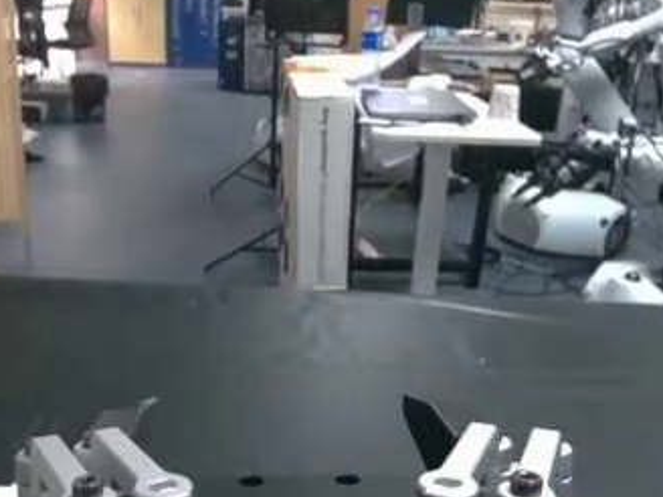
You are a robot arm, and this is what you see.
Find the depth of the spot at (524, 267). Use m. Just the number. 2.855
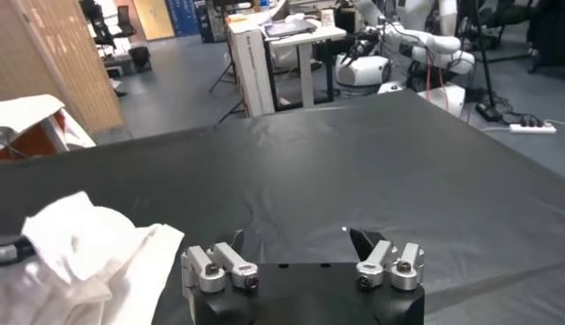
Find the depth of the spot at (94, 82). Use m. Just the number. 2.302
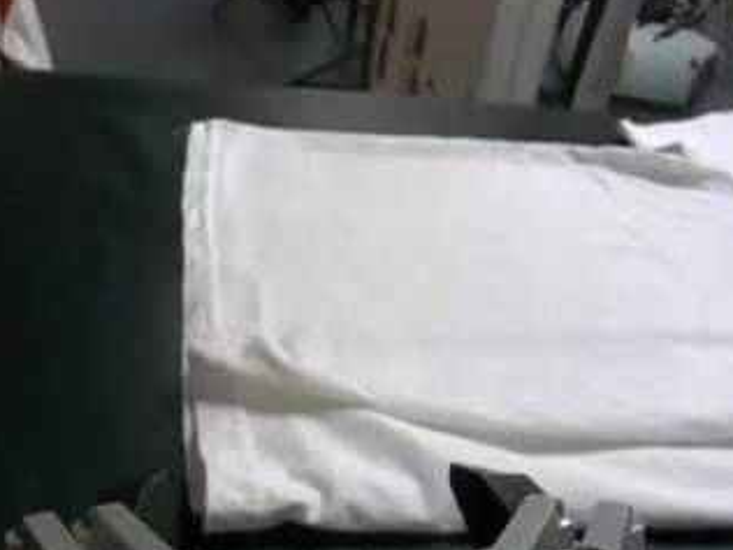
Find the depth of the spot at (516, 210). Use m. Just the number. 0.503
